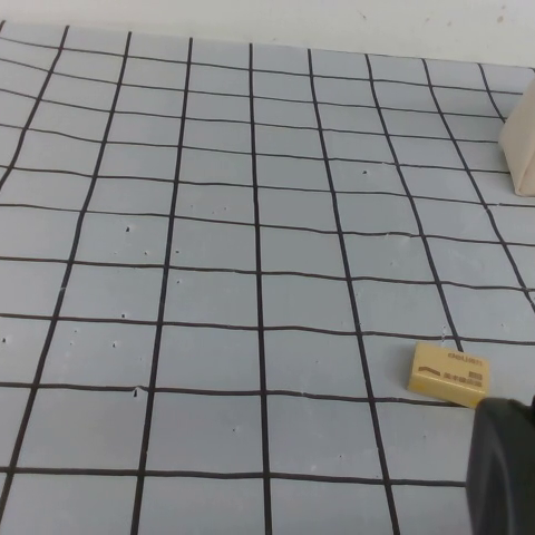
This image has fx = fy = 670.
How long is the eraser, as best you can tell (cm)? Approx. 3.3 centimetres
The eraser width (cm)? Approx. 2.2 centimetres
